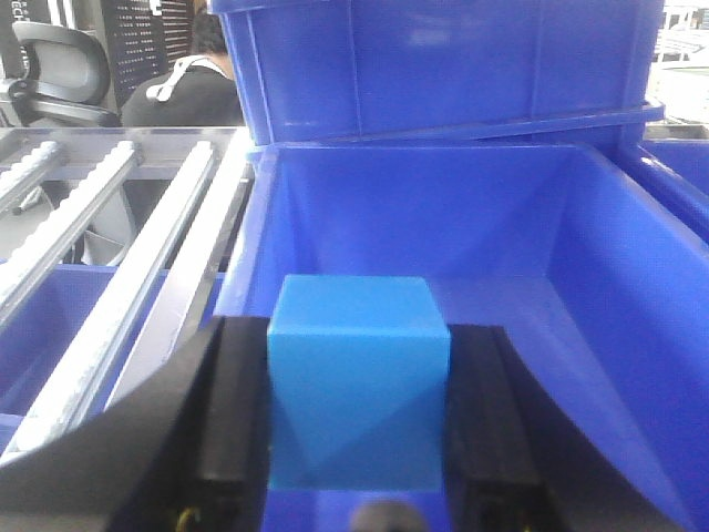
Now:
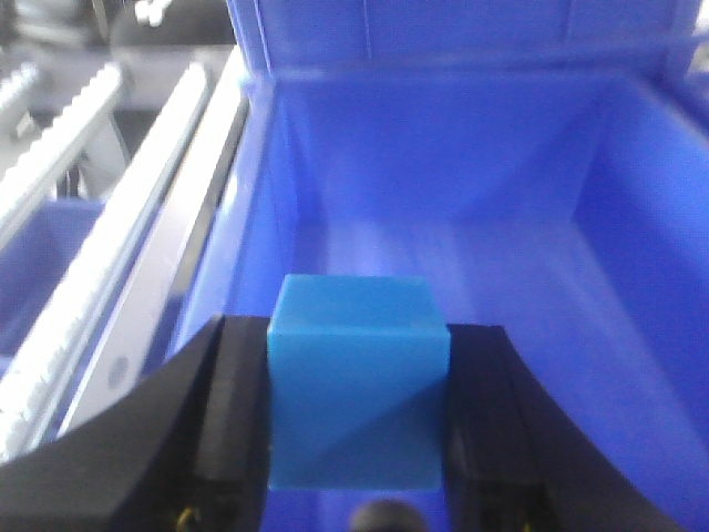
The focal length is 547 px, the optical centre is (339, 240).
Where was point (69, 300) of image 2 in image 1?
[83, 350]
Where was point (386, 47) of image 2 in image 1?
[374, 123]
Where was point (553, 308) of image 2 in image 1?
[531, 354]
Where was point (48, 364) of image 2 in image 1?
[63, 407]
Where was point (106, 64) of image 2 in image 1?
[120, 141]
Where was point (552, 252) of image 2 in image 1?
[529, 303]
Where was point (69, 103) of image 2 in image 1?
[85, 177]
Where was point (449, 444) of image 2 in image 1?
on the gripper
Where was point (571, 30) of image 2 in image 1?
[534, 109]
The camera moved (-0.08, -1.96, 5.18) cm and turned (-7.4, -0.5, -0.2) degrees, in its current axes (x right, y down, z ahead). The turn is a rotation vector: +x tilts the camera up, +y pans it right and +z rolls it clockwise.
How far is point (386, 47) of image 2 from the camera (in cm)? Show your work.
In image 1: (374, 123)
Lens distortion: small
Without the rotation = (374, 123) rotated by (7.4, 0.5, 0.2) degrees = (381, 47)
Disparity in x = 381 − 386 = -5 px, too small to triangulate
Depth by eye ≈ 52.0 cm
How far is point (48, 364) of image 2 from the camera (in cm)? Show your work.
In image 1: (63, 407)
Lens distortion: small
Without the rotation = (63, 407) rotated by (7.4, 0.5, 0.2) degrees = (77, 331)
Disparity in y = 331 − 364 = -33 px
Pixels from centre = 331 − 240 = 91 px
Depth = (focal length × move down − pixels from centre × move ahead) ÷ disparity = (547 × (-1.96) − 91 × 5.18) ÷ (-33) = (-1072.12 − 471.38) ÷ (-33) = -1543.5 ÷ (-33) = 46.8 cm
